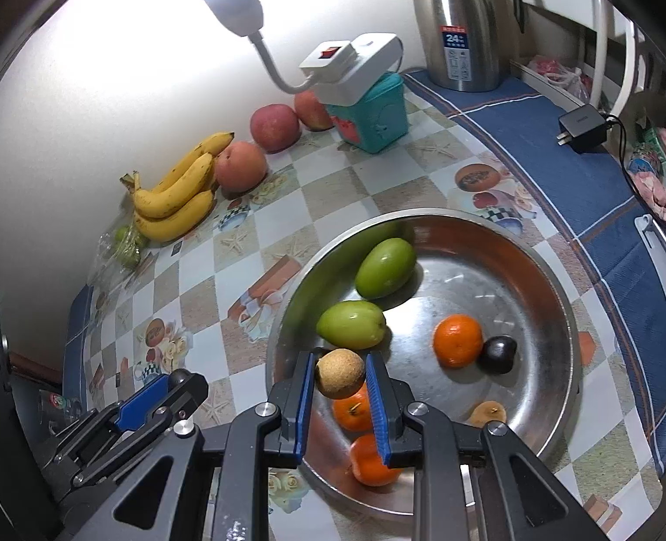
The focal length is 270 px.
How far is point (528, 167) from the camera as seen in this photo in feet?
0.73

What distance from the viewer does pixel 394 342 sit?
0.20 meters

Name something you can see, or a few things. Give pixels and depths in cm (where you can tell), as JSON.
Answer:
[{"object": "bowl", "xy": [551, 288], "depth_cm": 14.4}, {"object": "charger", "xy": [582, 127]}, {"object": "dark cherry", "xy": [497, 354], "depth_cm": 15.1}, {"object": "tan longan", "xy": [339, 373], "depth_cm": 11.8}]

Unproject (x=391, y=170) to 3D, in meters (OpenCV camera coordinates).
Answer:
(0.064, -0.113, 0.281)

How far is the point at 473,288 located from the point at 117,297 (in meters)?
0.57

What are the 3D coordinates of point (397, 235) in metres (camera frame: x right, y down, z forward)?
(0.054, -0.030, 0.220)

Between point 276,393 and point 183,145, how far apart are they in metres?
0.46

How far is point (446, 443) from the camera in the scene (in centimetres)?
5.7

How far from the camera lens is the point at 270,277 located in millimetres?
271

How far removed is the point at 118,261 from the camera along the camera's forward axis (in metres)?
0.37

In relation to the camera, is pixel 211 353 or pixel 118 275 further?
pixel 118 275

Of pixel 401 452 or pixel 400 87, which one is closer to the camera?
pixel 401 452

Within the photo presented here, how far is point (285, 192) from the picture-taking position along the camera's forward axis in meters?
0.32

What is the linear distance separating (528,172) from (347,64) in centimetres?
21.9

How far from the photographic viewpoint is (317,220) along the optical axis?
28.1 cm

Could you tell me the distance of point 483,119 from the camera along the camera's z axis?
0.28 metres

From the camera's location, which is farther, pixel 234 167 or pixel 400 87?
pixel 234 167

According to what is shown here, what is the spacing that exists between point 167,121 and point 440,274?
473 mm
